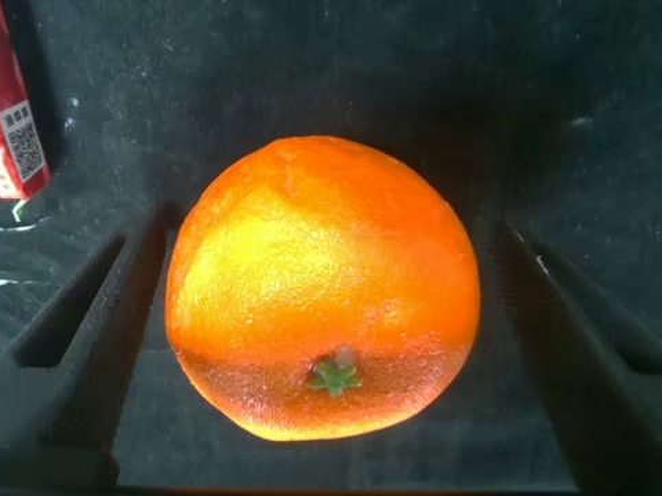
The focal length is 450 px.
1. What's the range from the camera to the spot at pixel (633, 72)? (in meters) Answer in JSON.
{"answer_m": 0.116}
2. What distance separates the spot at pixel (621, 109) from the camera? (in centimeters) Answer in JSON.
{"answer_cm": 12.1}
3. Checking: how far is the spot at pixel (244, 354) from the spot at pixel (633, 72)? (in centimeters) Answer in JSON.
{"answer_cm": 11.5}
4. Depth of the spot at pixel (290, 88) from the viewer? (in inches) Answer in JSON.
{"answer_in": 4.3}
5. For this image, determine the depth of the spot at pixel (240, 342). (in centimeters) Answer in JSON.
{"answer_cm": 8.4}
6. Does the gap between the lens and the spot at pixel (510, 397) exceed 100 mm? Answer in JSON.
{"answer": true}
